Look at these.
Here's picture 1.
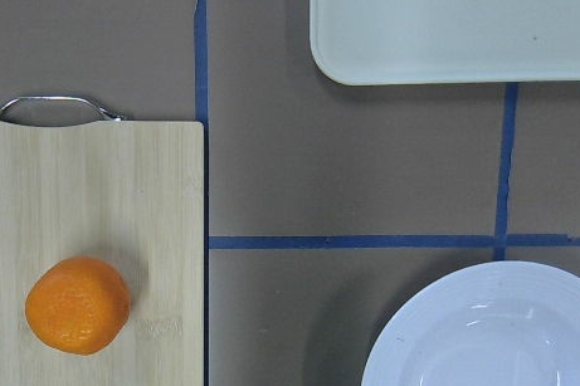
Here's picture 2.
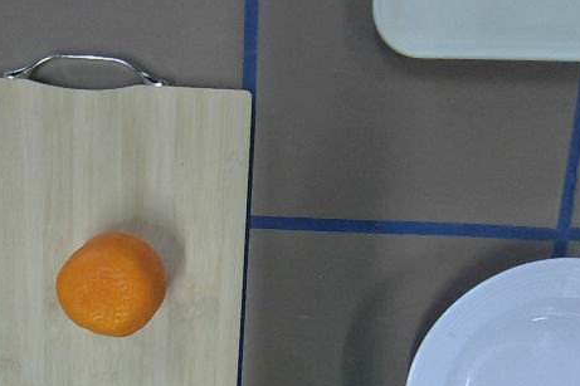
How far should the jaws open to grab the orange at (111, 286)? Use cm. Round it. About 7 cm.
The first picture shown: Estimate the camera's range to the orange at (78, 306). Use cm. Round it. About 41 cm.
